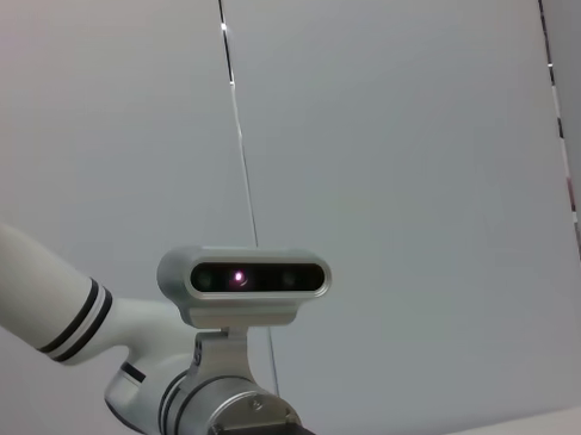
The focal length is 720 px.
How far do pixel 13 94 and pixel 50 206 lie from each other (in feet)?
0.423

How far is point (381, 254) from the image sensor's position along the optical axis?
2.856 ft

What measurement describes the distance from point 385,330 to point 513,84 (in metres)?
0.350

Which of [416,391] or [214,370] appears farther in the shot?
[416,391]

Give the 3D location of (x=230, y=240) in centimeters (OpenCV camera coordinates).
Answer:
(-7.0, 2.7, 84.5)

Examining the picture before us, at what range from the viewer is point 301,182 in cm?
86.0

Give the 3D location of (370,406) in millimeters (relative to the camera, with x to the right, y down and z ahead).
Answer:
(95, 226, 858)

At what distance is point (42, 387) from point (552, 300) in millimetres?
610

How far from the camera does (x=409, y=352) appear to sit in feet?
2.848

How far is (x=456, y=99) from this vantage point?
0.895 m

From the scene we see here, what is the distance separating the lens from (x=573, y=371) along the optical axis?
2.938ft

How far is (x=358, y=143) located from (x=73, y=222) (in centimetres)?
34.2

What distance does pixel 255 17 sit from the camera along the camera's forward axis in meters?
0.864

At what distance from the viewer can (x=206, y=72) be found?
847mm

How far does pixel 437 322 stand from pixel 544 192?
215 millimetres

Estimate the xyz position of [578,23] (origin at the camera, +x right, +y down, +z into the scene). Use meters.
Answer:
(0.342, -0.231, 0.858)

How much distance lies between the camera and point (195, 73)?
84.5 cm

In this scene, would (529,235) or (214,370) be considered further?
(529,235)

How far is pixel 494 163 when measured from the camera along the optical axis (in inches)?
35.33

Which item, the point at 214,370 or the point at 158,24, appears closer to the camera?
the point at 214,370

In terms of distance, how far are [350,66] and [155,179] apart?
0.887 ft
